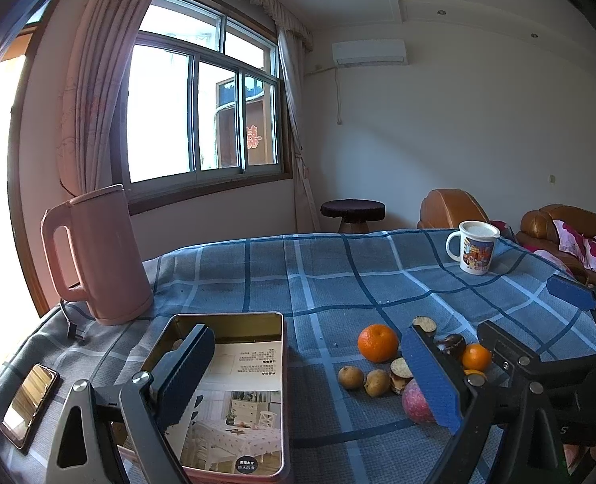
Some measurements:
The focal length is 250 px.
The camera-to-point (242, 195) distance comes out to 1.84 m.
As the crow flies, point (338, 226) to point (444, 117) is 1.66 m.
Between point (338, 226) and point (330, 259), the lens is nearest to point (330, 259).
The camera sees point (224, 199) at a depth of 1.64 m.
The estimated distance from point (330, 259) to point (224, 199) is 1.34 m.
